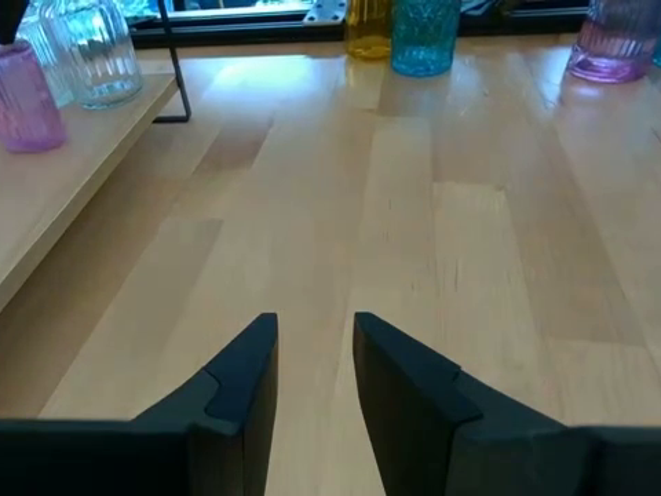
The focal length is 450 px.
Give me the side offset to the ribbed pink vase at (0, 68), measured from the fingertips. (in m)
For the ribbed pink vase at (0, 68): 0.195 m left.

How would you describe where the blue vase at (435, 29) is, relative to the fingers, on all three gripper axes in m?
It needs 0.146 m right, 0.112 m up and 0.379 m forward.

From where this photo was taken, how far away is the ribbed pink vase at (0, 68) in m?
I'd say 0.299 m.

Based on the wrist camera, what up or down move of the end effector aligns it with the ribbed pink vase at (0, 68) in m?
0.071 m up in the wrist view.

